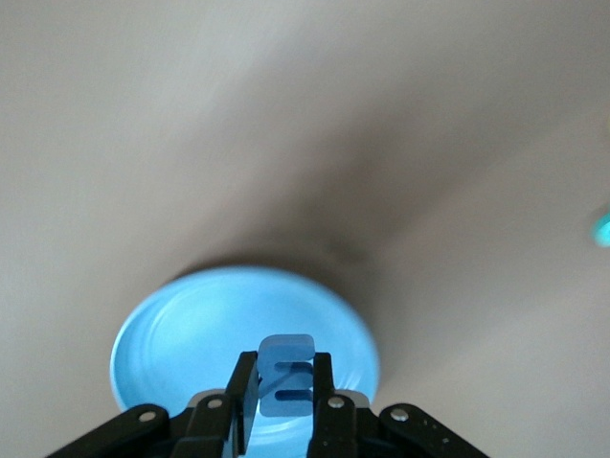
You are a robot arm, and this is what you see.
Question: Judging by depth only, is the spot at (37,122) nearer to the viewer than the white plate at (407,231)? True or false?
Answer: no white plate visible

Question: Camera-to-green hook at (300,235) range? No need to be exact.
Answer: not visible

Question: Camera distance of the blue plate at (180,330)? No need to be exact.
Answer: about 0.28 m

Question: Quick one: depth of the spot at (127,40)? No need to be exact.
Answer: about 0.21 m

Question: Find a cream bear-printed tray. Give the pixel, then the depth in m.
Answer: not in the image

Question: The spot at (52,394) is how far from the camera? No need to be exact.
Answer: about 0.31 m

